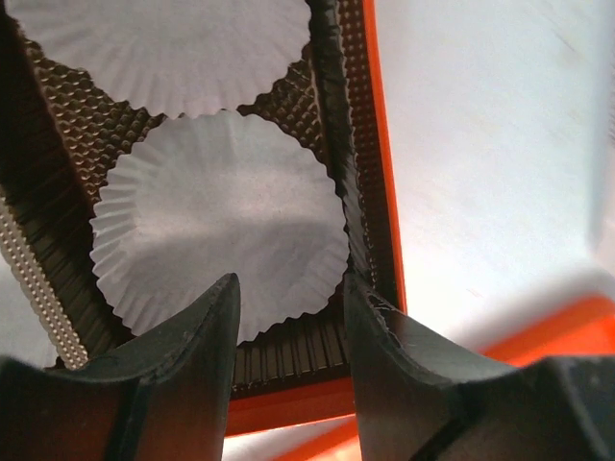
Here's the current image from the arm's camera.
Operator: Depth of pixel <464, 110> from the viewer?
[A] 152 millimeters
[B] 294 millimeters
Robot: A
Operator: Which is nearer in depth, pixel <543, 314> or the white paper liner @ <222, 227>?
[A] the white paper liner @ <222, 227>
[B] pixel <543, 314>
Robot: A
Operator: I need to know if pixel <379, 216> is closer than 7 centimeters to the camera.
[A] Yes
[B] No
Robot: B
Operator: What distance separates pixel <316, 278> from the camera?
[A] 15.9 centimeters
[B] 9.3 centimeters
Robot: A
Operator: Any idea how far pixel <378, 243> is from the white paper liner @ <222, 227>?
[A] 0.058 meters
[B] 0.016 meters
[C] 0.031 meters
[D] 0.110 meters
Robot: A
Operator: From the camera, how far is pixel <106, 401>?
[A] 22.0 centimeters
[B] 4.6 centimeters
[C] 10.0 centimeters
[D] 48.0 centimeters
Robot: B
